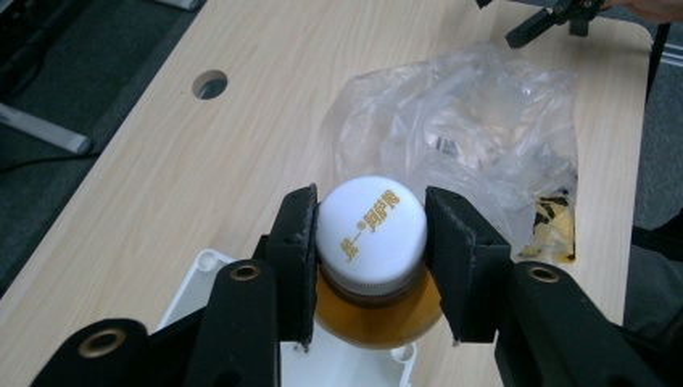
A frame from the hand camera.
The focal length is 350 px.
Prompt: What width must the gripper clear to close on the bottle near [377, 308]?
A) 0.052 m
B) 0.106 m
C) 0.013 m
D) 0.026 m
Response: D)

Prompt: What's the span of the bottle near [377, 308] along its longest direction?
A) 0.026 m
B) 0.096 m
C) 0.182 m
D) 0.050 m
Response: D)

